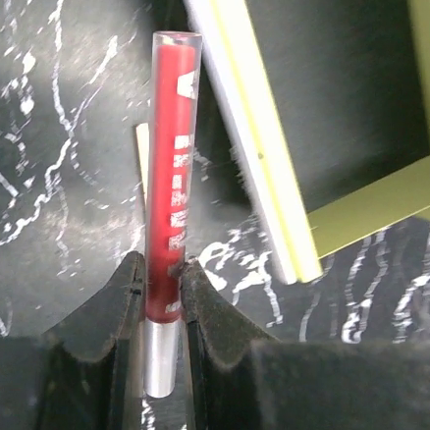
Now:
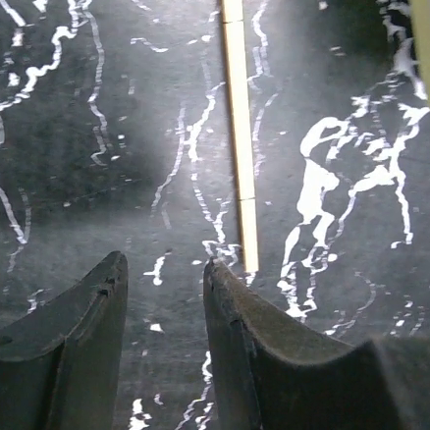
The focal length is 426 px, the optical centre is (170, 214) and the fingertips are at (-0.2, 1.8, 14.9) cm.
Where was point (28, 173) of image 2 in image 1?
[13, 287]
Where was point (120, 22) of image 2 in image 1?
[78, 191]
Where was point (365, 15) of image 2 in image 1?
[232, 182]
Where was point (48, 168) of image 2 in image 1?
[27, 283]
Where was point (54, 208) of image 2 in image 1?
[29, 311]
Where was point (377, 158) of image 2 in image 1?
[249, 267]
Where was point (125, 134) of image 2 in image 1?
[80, 259]
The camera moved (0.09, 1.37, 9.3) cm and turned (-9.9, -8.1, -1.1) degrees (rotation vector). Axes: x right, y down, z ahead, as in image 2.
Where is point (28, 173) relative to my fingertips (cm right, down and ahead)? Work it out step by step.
In image 1: (13, 287)
Lens distortion: small
With the camera's turn undone = (13, 287) rotated by (9.9, 8.1, 1.1) degrees = (80, 209)
Parallax in x = 80 - 28 = 52 px
Pixels from centre = 80 - 170 = -90 px
Depth = (focal length * move right - pixels from centre * move ahead) / parallax = (426 * 0.09 - (-90) * 9.3) / 52 = (38.34 - (-837)) / 52 = 875.34 / 52 = 16.8 cm
Right of the camera = (x - centre x) * depth / focal length = (28 - 170) * 16.8 / 426 = -5.6 cm
Down from the camera = (y - centre y) * depth / focal length = (173 - 214) * 16.8 / 426 = -1.6 cm
From the fingertips = (right, down, depth) - fingertips = (-5.6, -1.6, 16.8) - (-0.2, 1.8, 14.9) = (-5.4, -3.4, 1.9) cm
Between the fingers? no
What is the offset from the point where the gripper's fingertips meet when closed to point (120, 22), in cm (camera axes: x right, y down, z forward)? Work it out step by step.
In image 1: (78, 191)
Lens distortion: small
With the camera's turn undone = (78, 191) rotated by (9.9, 8.1, 1.1) degrees = (139, 116)
Parallax in y = 116 - 22 = 94 px
Pixels from centre = 116 - 214 = -98 px
Depth = (focal length * move down - pixels from centre * move ahead) / parallax = (426 * 1.37 - (-98) * 9.3) / 94 = (583.62 - (-911.4)) / 94 = 1495.02 / 94 = 15.9 cm
Right of the camera = (x - centre x) * depth / focal length = (120 - 170) * 15.9 / 426 = -1.9 cm
Down from the camera = (y - centre y) * depth / focal length = (22 - 214) * 15.9 / 426 = -7.2 cm
From the fingertips = (right, down, depth) - fingertips = (-1.9, -7.2, 15.9) - (-0.2, 1.8, 14.9) = (-1.7, -9.0, 1.0) cm
Between the fingers? no
